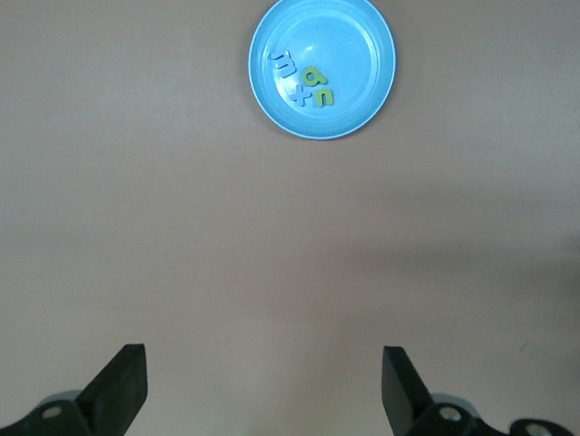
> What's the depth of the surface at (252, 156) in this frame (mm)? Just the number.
595
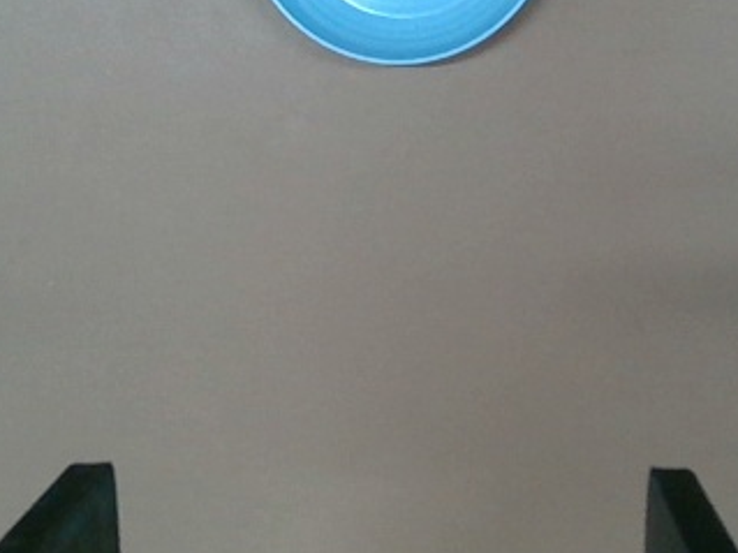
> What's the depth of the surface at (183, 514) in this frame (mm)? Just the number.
678
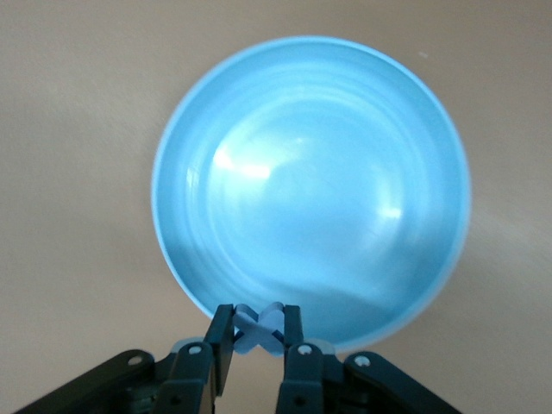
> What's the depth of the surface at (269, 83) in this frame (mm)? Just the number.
218
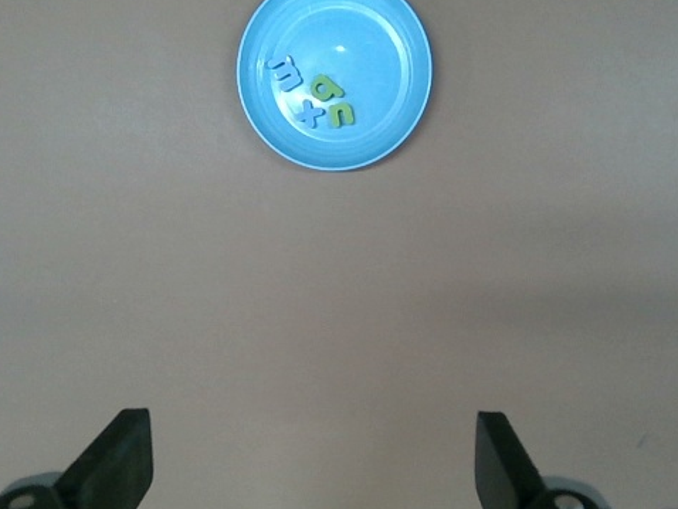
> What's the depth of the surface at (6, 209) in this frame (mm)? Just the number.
626
